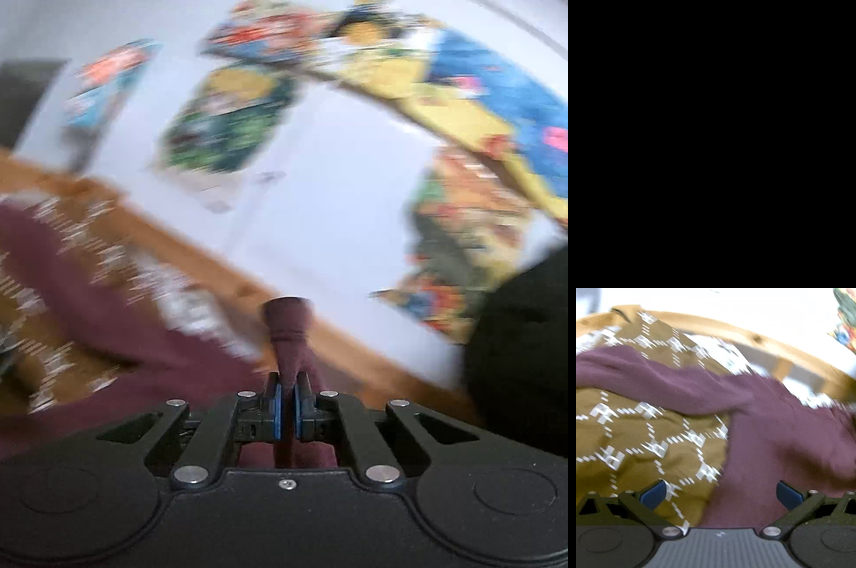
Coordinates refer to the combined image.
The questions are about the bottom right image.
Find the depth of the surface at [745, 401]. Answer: Maybe 14.2 inches.
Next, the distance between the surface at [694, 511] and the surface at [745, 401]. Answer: Roughly 9.6 inches.
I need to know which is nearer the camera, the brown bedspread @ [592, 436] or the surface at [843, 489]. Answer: That's the brown bedspread @ [592, 436].
